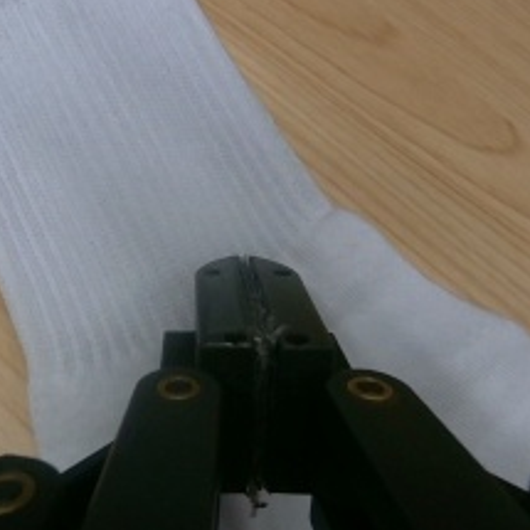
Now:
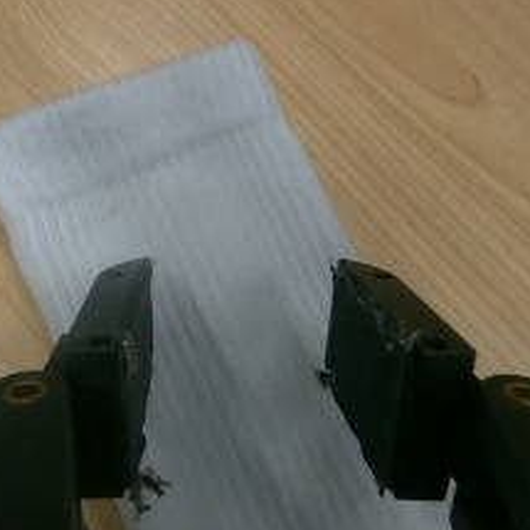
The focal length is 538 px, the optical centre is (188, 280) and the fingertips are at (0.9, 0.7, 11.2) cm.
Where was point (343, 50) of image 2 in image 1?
[367, 111]
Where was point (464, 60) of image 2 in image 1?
[495, 105]
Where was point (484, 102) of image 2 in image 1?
[523, 148]
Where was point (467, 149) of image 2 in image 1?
[513, 202]
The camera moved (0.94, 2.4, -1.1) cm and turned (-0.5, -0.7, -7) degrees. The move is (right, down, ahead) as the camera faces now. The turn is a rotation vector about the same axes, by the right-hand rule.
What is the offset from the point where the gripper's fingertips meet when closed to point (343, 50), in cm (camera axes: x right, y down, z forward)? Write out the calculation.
Match in image 1: (367, 111)
Lens distortion: small
With the camera's turn undone = (367, 111) rotated by (0.5, 0.7, 7) degrees = (395, 129)
Shift in y = 129 - 50 = 79 px
Pixels from centre = 129 - 280 = -151 px
Depth = (focal length * move down - pixels from centre * move ahead) / shift = (538 * 2.4 - (-151) * (-1.1)) / 79 = (1291.2 - 166.1) / 79 = 1125.1 / 79 = 14.2 cm
Right of the camera = (x - centre x) * depth / focal length = (343 - 188) * 14.2 / 538 = 4.1 cm
Down from the camera = (y - centre y) * depth / focal length = (50 - 280) * 14.2 / 538 = -6.1 cm
Offset = (right, down, depth) - fingertips = (4.1, -6.1, 14.2) - (0.9, 0.7, 11.2) = (3.2, -6.8, 3.0) cm
Would closing now pinch that exact spot? no
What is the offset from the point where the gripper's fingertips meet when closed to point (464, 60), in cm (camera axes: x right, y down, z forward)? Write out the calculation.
Match in image 1: (495, 105)
Lens distortion: small
With the camera's turn undone = (495, 105) rotated by (0.5, 0.7, 7) degrees = (524, 138)
Shift in y = 138 - 60 = 78 px
Pixels from centre = 138 - 280 = -142 px
Depth = (focal length * move down - pixels from centre * move ahead) / shift = (538 * 2.4 - (-142) * (-1.1)) / 78 = (1291.2 - 156.2) / 78 = 1135 / 78 = 14.6 cm
Right of the camera = (x - centre x) * depth / focal length = (464 - 188) * 14.6 / 538 = 7.5 cm
Down from the camera = (y - centre y) * depth / focal length = (60 - 280) * 14.6 / 538 = -6.0 cm
Offset = (right, down, depth) - fingertips = (7.5, -6.0, 14.6) - (0.9, 0.7, 11.2) = (6.6, -6.7, 3.4) cm
Would closing now pinch that exact spot? no
